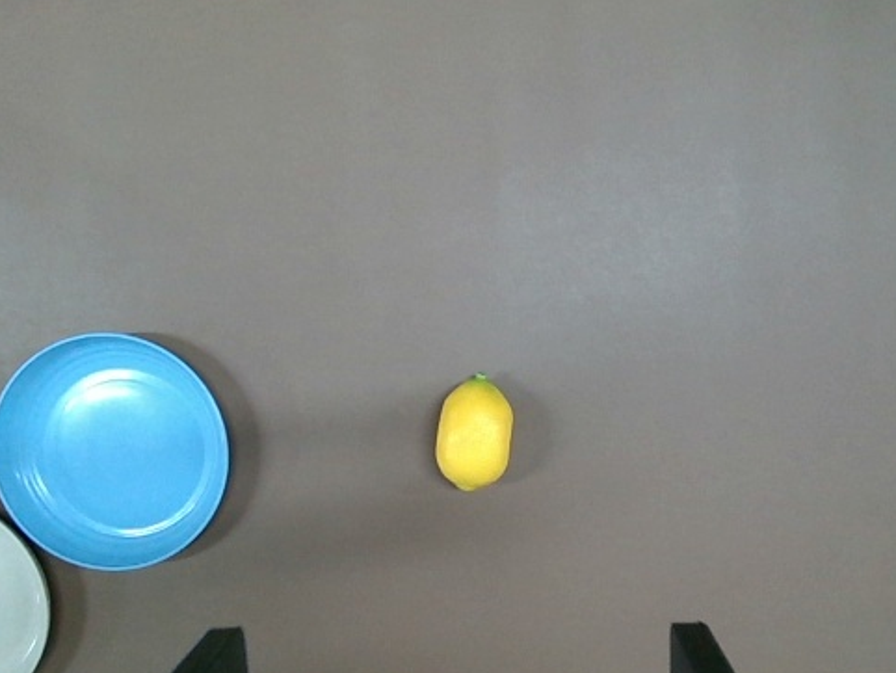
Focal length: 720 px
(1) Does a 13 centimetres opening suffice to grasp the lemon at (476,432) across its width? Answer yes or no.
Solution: yes
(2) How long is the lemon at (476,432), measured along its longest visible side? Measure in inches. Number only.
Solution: 3.5
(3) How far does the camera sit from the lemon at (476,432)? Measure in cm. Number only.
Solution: 54.9
